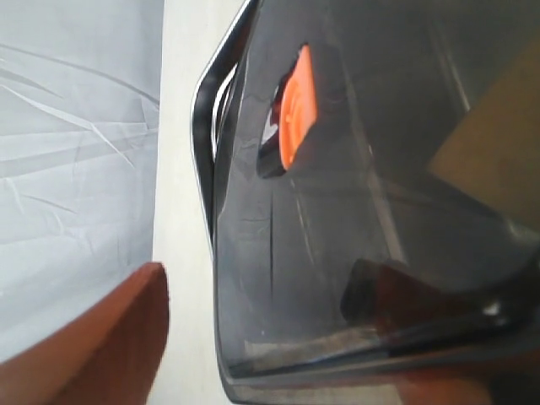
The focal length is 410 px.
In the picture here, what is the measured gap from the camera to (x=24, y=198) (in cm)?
56.6

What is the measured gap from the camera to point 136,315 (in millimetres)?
93

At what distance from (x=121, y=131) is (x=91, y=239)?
17.6 centimetres

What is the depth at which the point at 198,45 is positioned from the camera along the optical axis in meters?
0.411

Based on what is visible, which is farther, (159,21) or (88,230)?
(88,230)

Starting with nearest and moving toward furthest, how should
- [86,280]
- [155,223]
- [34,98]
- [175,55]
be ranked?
[175,55] → [34,98] → [155,223] → [86,280]

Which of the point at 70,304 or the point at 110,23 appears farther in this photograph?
the point at 70,304

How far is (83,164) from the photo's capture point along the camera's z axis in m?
0.587

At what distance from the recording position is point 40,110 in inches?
20.97

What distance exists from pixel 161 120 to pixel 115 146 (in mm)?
107

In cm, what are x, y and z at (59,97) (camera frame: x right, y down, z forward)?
(-26.9, -11.1, 53.8)

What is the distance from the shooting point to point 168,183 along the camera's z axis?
1.735ft

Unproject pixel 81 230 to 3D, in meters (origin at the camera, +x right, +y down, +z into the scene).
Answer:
(-0.279, 0.070, 0.624)

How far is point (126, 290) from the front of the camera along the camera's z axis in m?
0.097

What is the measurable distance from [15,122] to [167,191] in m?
0.205

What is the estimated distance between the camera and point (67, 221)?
1.994 feet

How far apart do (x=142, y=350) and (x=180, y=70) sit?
0.405 meters
